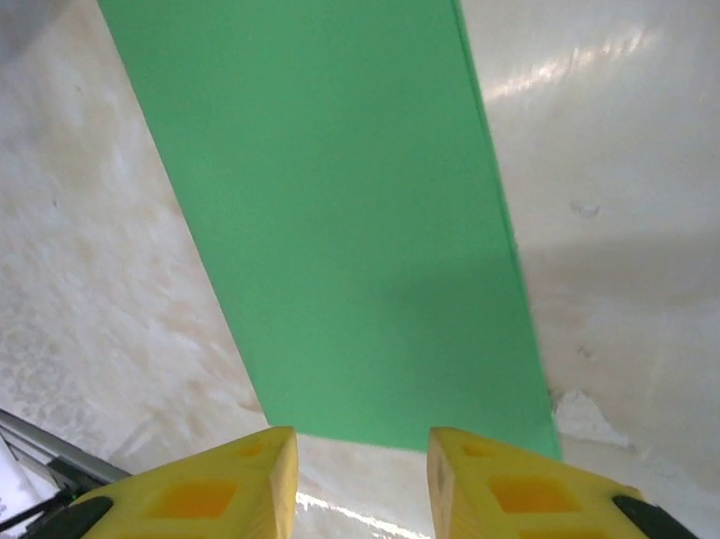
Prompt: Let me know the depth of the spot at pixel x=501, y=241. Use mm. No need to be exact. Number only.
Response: 88

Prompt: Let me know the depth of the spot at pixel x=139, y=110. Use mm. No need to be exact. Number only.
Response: 137

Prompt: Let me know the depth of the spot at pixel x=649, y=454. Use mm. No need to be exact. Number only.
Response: 88

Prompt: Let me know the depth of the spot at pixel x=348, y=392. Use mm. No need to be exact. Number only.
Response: 134

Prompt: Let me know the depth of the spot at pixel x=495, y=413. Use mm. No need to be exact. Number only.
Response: 106

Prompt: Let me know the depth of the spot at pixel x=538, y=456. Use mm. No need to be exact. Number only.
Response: 75

